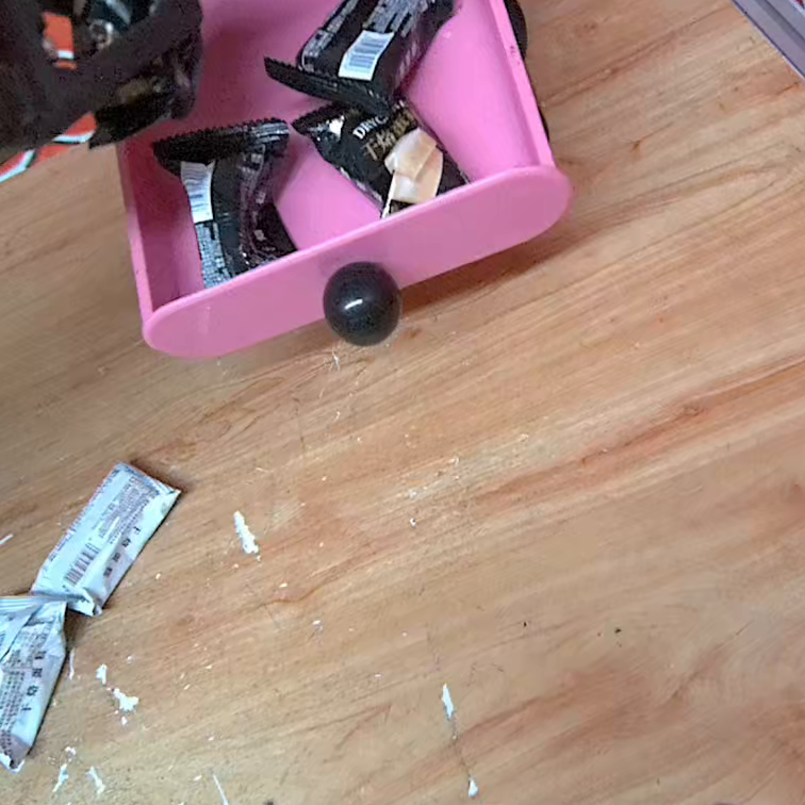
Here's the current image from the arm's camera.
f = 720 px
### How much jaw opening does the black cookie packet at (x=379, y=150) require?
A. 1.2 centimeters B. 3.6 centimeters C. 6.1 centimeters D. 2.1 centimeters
B.

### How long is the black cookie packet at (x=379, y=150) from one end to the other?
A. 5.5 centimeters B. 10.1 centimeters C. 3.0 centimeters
A.

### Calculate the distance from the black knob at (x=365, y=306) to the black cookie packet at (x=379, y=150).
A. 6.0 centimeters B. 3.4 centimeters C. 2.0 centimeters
A.

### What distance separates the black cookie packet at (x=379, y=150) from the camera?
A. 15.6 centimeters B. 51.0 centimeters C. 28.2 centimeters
C.

